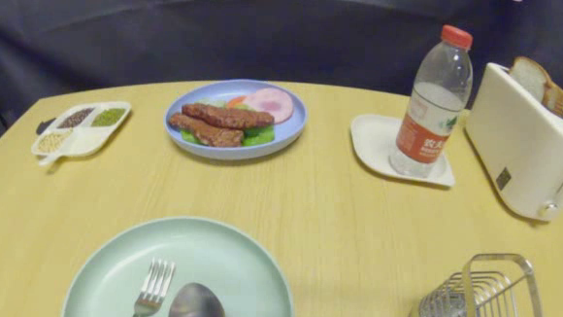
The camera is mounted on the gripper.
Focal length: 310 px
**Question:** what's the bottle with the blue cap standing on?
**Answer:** the bottle's cap is actually red, and it's standing on a small white plate.

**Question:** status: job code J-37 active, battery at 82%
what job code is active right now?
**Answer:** the active job code is J-37.

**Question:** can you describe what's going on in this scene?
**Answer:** a light wooden table is set with food and tableware in front of a dark cloth backdrop. there's a blue plate with browned meat and greens, a white divided dish, a plastic bottle on a white plate, and a white toaster with bread in it. closer to the camera are a pale green plate with a fork and spoon, and a metal wire rack.

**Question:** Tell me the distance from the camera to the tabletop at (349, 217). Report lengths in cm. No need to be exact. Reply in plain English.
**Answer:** Around 33 cm.

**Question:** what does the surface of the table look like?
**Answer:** it's a pale yellowish wood with a faint grain.

